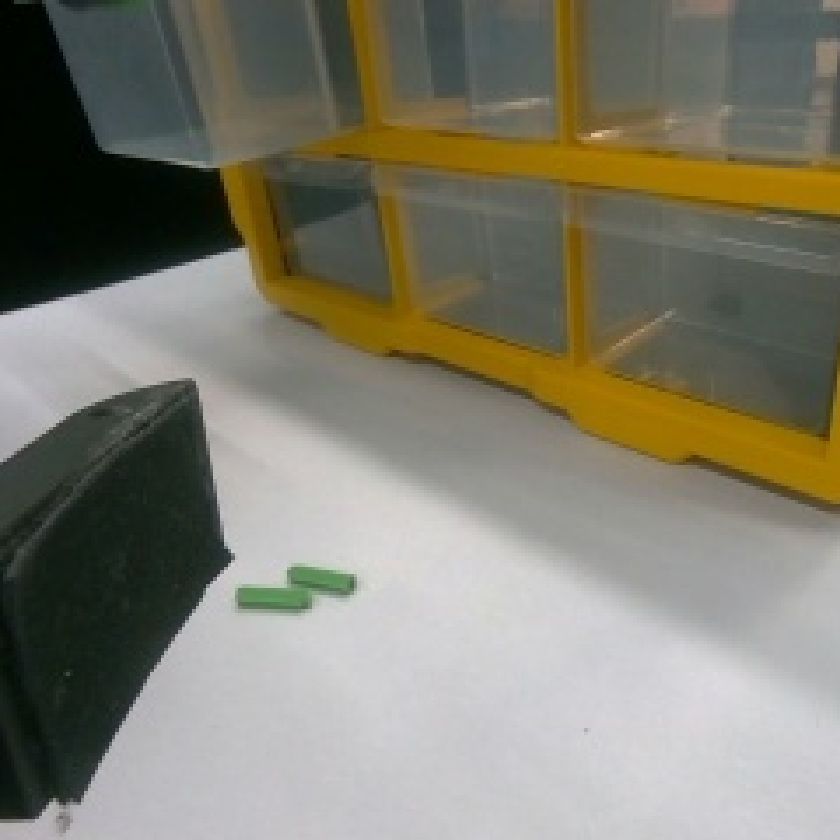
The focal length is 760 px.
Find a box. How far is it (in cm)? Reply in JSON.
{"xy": [218, 82], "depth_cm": 31.4}
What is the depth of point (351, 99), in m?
0.364
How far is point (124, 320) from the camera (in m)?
0.517
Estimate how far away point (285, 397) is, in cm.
39.7
